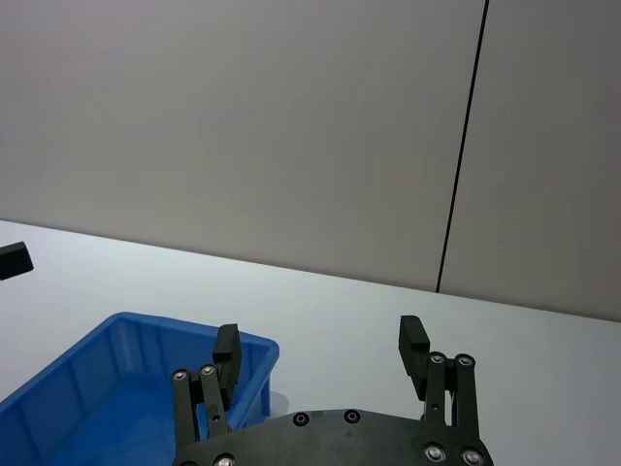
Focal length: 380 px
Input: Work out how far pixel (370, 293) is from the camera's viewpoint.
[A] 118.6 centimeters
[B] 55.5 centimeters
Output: B
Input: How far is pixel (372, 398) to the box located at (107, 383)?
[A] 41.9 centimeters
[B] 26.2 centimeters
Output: B
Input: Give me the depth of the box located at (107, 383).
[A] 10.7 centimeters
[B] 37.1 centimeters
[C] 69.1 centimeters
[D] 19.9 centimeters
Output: B
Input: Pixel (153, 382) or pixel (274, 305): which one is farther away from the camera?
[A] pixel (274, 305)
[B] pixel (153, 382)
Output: A
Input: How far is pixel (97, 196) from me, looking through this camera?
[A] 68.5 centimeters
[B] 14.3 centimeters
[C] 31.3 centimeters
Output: A
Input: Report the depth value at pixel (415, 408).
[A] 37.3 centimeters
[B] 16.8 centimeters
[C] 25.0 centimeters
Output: A
